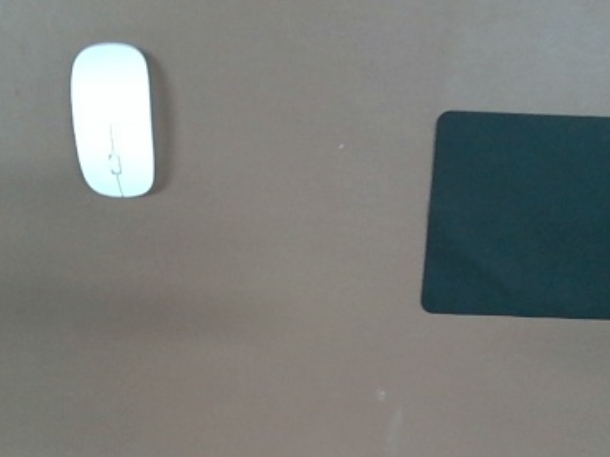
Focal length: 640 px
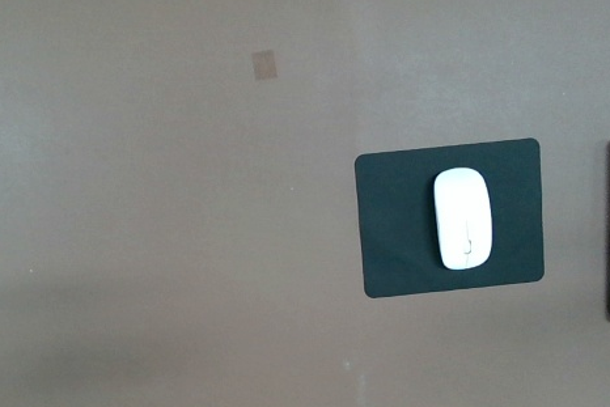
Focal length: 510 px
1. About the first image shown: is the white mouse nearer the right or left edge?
left
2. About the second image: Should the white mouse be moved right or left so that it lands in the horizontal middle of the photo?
left
